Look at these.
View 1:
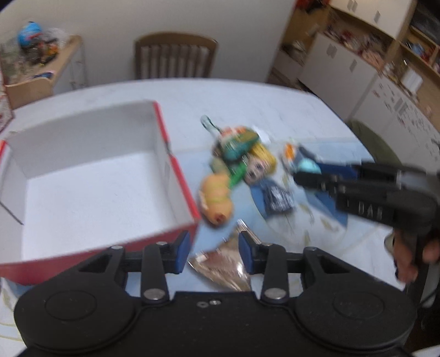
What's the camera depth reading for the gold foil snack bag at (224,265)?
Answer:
26.0 cm.
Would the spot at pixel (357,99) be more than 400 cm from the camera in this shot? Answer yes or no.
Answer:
No.
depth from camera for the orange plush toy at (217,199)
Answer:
29.0 cm.
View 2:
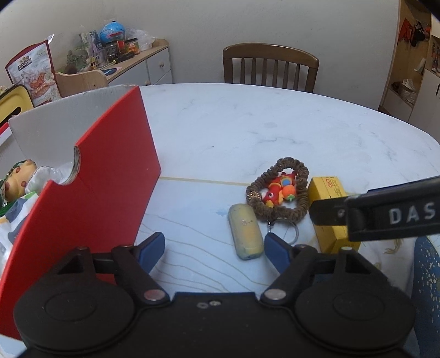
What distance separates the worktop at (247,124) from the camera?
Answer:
29.0 cm.
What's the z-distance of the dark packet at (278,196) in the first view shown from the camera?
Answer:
33.8 cm.
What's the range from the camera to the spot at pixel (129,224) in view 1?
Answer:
27.3 cm.
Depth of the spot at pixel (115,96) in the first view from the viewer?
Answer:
44.4 cm.
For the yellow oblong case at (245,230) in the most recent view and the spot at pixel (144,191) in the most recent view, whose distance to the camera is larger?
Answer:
The spot at pixel (144,191) in the most recent view.
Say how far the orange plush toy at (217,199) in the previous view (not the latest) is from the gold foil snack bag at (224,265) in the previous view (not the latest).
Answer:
9.3 cm.
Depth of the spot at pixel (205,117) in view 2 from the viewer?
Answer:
30.9 cm.
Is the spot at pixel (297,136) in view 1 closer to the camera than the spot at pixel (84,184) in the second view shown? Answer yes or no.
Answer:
No.
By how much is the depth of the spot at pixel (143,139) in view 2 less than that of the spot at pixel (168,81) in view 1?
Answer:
38.1 cm.
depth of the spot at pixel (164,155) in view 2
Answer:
24.7 cm.
